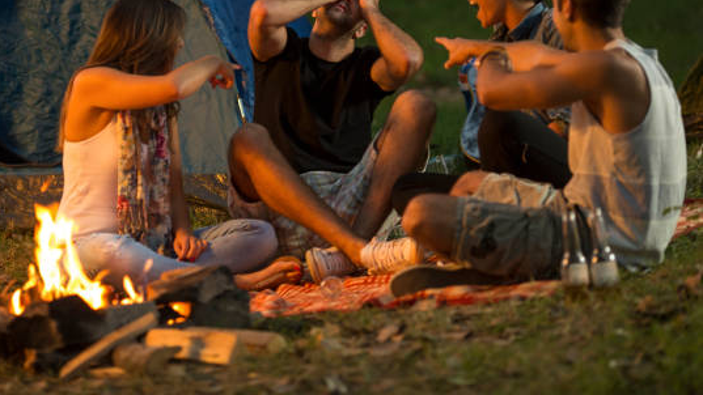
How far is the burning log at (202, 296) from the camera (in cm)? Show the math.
Edges: (149, 297), (249, 297)
Physical span ≈ 34.5 cm
Span in pixels = 249 − 149 = 100 px
Focal length ≈ 2090 px
Distance from the camera = focal length × physical span ÷ span in pixels = 2090 × 34.5 ÷ 100 = 721.0 cm
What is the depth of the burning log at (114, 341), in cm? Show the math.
Edges: (58, 374), (158, 315)
Physical span ≈ 37.8 cm
Span in pixels = √((158 − 58)² + (374 − 315)²) = 116 px
Distance from the camera = focal length × physical span ÷ span in pixels = 2090 × 37.8 ÷ 116 = 681.1 cm
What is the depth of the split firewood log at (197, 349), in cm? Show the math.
Edges: (144, 339), (238, 349)
Physical span ≈ 30.6 cm
Span in pixels = √((238 − 144)² + (349 − 339)²) = 95 px
Distance from the camera = focal length × physical span ÷ span in pixels = 2090 × 30.6 ÷ 95 = 673.2 cm
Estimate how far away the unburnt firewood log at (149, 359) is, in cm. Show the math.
Edges: (112, 353), (173, 358)
Physical span ≈ 19.5 cm
Span in pixels = √((173 − 112)² + (358 − 353)²) = 61 px
Distance from the camera = focal length × physical span ÷ span in pixels = 2090 × 19.5 ÷ 61 = 668.1 cm
